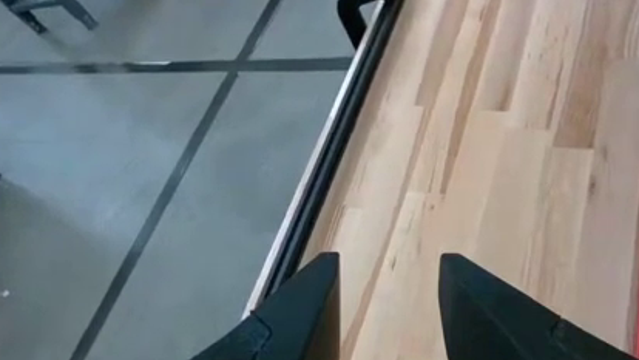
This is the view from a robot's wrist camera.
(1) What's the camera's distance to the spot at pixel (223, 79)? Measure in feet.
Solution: 7.7 ft.
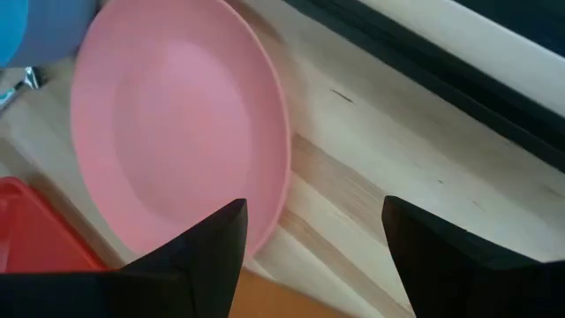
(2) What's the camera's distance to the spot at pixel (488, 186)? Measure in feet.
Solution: 0.5 ft.
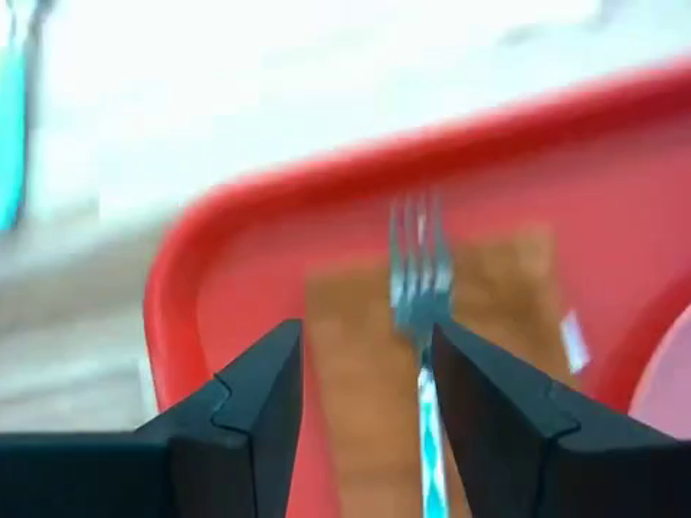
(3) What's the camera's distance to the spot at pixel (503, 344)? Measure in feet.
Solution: 0.7 ft.
